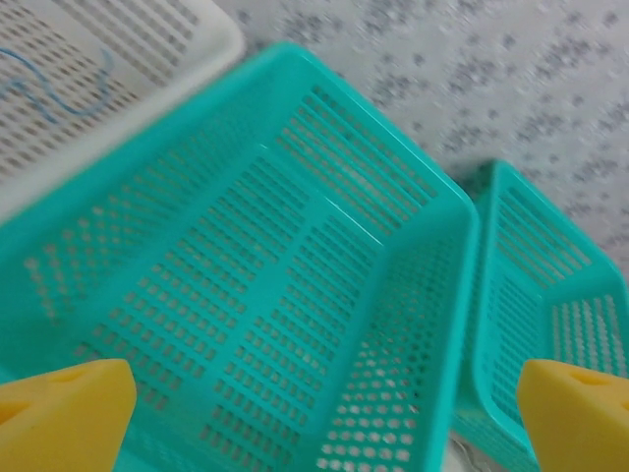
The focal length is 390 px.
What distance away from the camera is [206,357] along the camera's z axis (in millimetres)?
286

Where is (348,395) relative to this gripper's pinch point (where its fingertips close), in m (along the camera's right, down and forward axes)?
(0.023, 0.097, 0.225)

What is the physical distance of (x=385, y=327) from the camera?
348 mm

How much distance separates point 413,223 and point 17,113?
14.54 inches

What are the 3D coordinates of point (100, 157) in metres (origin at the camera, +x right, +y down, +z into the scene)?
(-0.118, -0.042, 0.206)

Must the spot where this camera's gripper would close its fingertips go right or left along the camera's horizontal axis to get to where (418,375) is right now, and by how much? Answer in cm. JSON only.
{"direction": "right", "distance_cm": 7.1}

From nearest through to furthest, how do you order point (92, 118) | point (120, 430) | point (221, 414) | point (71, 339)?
point (120, 430) → point (71, 339) → point (221, 414) → point (92, 118)

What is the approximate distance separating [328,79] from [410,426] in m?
0.31

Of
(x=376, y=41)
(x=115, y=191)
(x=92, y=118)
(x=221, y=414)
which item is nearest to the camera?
(x=115, y=191)

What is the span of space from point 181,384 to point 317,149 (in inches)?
10.33

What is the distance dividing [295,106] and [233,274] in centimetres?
18.5

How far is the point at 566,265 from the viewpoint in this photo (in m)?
0.55

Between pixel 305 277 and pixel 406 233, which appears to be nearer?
pixel 305 277

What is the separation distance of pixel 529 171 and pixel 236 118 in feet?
1.30

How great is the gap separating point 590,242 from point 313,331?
0.43 m

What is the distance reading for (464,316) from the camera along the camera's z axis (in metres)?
0.30

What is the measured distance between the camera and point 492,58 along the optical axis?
15.59 inches

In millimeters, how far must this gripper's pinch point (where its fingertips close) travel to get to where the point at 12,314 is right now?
167

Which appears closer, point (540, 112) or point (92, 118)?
point (92, 118)

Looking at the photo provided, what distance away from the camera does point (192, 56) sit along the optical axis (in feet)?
1.11

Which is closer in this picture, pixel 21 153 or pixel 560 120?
pixel 21 153

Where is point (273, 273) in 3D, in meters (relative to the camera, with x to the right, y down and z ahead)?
(-0.041, 0.034, 0.352)

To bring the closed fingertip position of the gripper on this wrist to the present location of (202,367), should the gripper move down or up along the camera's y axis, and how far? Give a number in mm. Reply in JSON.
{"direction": "down", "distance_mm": 61}

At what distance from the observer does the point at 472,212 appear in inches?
15.33

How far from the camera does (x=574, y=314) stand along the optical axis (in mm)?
536

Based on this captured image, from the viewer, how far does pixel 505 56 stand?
0.39m

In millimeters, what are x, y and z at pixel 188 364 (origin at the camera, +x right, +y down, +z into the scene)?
(-94, 92, 276)
